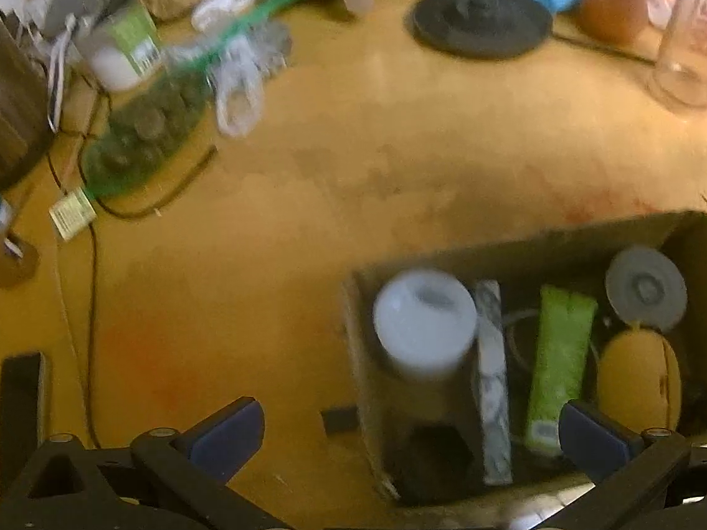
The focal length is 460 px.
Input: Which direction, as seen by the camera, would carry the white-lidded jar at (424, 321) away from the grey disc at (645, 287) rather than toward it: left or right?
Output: Left.
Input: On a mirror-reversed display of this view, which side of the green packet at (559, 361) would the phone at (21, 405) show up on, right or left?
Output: Right.
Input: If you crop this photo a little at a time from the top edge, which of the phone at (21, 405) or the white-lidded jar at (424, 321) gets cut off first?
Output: The white-lidded jar.
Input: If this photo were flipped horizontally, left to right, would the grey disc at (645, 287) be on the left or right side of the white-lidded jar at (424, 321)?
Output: Left.
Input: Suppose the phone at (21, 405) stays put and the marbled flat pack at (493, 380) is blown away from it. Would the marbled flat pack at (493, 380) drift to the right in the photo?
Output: Yes.
